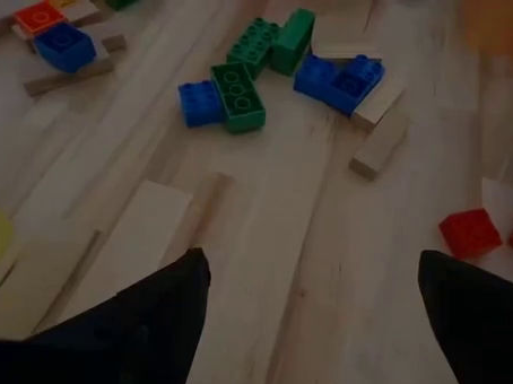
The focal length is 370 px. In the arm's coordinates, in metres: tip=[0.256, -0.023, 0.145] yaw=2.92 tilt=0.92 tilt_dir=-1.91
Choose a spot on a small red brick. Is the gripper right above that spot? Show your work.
Small red brick: at (470, 233)
Going straight down, the gripper lands at: (269, 360)
Error right in the picture ≈ 0.149 m
Error up in the picture ≈ 0.088 m
Picture right, in the arm's axes = (cos(yaw), sin(yaw)) = (cos(2.92), sin(2.92)) = (-0.976, 0.220)
Picture up, in the arm's axes = (-sin(yaw), cos(yaw)) = (-0.220, -0.976)
Move = error right × picture right + error up × picture up = 0.149 × (-0.976, 0.220) + 0.088 × (-0.220, -0.976) = (-0.165, -0.053) m
Goal = tip + move = (0.256, -0.023) + (-0.165, -0.053) = (0.091, -0.076) m
Distance to move = √((-0.165)² + (-0.053)²) = 0.173 m
Lined up (within 0.02 m)? 0.173 ≥ 0.02, so no
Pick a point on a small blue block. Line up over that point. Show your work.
Small blue block: at (63, 44)
Going straight down, the gripper lands at: (269, 360)
Error right in the picture ≈ -0.179 m
Error up in the picture ≈ 0.231 m
Picture right, in the arm's axes = (cos(yaw), sin(yaw)) = (cos(2.92), sin(2.92)) = (-0.976, 0.220)
Picture up, in the arm's axes = (-sin(yaw), cos(yaw)) = (-0.220, -0.976)
Move = error right × picture right + error up × picture up = -0.179 × (-0.976, 0.220) + 0.231 × (-0.220, -0.976) = (0.124, -0.265) m
Goal = tip + move = (0.256, -0.023) + (0.124, -0.265) = (0.380, -0.288) m
Distance to move = √(0.124² + (-0.265)²) = 0.293 m
Lined up to begin with (within 0.02 m)? 0.293 ≥ 0.02, so no
